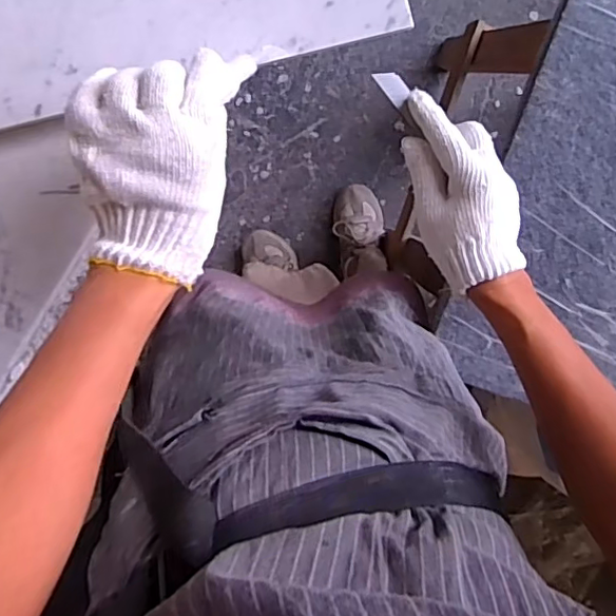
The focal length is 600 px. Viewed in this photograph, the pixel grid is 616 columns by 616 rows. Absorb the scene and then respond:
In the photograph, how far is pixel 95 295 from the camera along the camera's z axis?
1.225ft

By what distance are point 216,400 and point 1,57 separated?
285 millimetres

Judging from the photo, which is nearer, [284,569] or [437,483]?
[284,569]

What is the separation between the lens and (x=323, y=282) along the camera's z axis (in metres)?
1.02

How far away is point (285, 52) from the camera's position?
42.2 centimetres

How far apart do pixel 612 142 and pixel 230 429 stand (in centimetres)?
49.1

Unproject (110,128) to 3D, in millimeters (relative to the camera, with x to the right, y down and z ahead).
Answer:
(-112, -106, 356)

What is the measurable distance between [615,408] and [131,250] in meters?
0.32

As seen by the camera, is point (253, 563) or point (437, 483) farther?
point (437, 483)

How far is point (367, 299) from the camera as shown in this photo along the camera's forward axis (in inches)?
27.82

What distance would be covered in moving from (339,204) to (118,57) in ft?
2.68

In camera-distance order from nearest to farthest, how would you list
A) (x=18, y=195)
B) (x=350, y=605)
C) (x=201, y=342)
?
(x=350, y=605) < (x=18, y=195) < (x=201, y=342)

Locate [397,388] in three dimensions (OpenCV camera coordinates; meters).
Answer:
(0.068, 0.057, 0.452)

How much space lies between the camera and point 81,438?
0.35 meters

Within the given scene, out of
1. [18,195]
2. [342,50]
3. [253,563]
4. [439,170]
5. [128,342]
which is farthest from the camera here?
[342,50]

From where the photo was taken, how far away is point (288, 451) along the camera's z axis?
1.318 ft

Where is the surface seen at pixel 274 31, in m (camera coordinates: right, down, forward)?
(-0.025, -0.203, 0.420)

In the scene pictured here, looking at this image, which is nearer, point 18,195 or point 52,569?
point 52,569

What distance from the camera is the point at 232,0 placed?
0.41 meters

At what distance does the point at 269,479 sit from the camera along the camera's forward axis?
39.3 cm

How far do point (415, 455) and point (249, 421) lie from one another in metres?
0.12

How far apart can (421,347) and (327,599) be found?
326mm

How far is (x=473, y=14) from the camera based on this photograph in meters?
1.14
